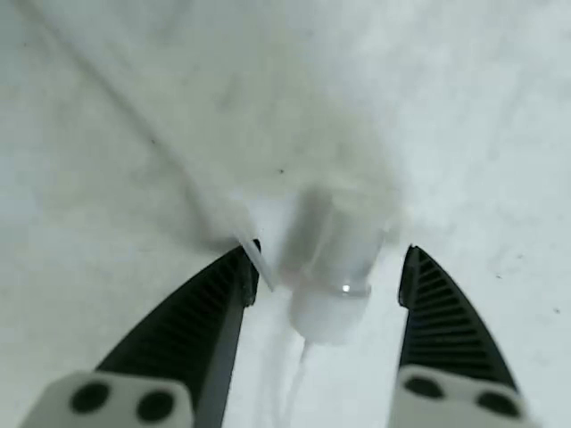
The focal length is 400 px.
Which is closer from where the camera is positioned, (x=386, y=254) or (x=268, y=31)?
(x=268, y=31)

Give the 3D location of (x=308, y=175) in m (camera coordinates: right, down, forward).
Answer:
(0.004, -0.011, 0.117)

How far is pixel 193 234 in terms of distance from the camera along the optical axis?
121 mm

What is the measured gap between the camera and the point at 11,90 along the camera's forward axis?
3.95 inches

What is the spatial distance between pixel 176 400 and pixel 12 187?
0.078 m

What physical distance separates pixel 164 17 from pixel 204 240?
0.199ft

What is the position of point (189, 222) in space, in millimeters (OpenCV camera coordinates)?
(-31, 2, 119)

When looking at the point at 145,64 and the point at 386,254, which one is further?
the point at 386,254

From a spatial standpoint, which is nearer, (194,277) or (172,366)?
(172,366)

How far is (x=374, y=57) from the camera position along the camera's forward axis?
0.347ft

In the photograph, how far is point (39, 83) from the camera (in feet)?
0.329

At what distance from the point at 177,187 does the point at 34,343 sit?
7.2 cm

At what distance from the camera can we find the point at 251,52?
4.03 inches

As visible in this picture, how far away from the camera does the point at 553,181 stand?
127 mm

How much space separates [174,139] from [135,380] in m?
0.061

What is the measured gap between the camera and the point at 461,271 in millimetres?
137

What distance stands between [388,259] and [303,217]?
0.033 metres

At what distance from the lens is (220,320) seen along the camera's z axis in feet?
0.325

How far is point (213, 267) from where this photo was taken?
114 millimetres

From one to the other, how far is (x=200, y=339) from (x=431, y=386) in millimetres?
50

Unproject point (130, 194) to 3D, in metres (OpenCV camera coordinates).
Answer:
(-0.046, -0.006, 0.114)
